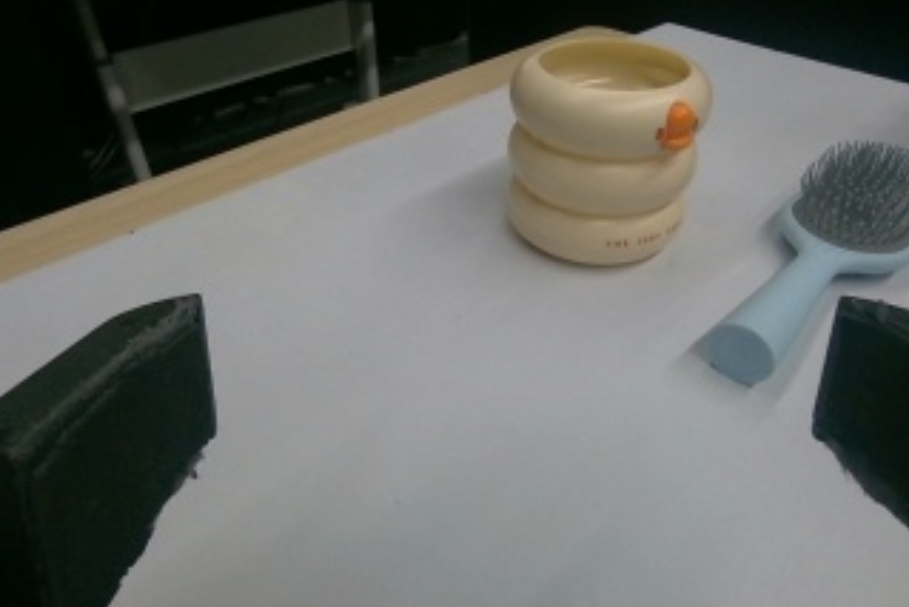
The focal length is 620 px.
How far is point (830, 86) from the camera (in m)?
0.550
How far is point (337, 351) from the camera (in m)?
0.298
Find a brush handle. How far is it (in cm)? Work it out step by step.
Position in the image: (753, 334)
Edges: (758, 288), (798, 328)
Span in pixels = sqrt((798 - 758)^2 + (328 - 288)^2) = 57 px
Real span ≈ 2.5 cm
Depth = focal length * real span / span in pixels = 620 * 2.5 / 57 = 27.2 cm
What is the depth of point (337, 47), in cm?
193.3
